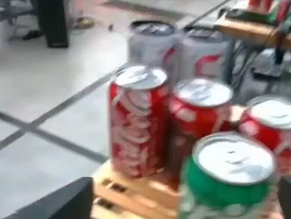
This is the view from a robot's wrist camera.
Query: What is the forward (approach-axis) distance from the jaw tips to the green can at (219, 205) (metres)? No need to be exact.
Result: 0.07 metres.
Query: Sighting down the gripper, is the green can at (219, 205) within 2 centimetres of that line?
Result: No.
